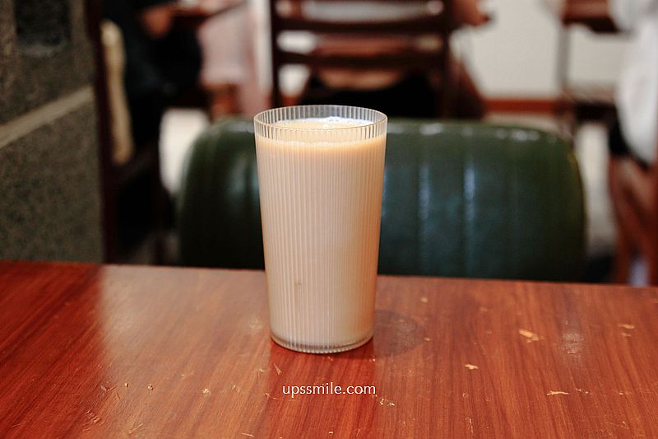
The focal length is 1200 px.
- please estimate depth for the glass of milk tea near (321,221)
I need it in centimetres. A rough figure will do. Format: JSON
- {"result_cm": 78}
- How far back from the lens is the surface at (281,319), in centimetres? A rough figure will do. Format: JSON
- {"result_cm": 81}
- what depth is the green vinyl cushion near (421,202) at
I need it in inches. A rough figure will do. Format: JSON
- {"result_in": 44}
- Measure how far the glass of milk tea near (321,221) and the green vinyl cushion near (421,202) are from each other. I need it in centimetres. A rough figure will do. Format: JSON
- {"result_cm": 35}
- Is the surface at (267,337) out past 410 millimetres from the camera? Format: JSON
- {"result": true}
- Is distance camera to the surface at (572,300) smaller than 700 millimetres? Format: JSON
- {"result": false}
